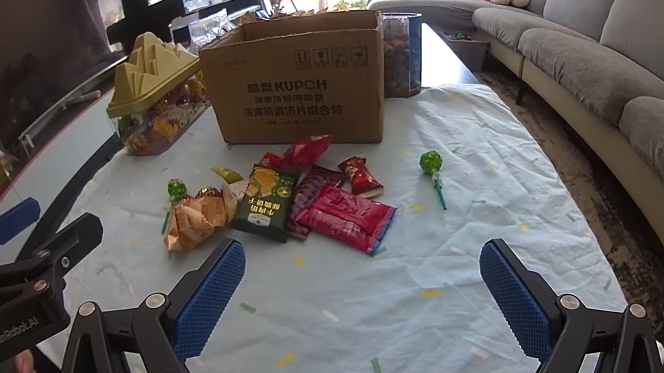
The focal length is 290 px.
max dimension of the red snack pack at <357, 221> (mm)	73
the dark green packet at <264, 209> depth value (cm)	25.3
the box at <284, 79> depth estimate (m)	0.323
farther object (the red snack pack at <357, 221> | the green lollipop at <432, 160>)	green lollipop
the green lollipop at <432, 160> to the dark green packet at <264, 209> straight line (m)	0.180
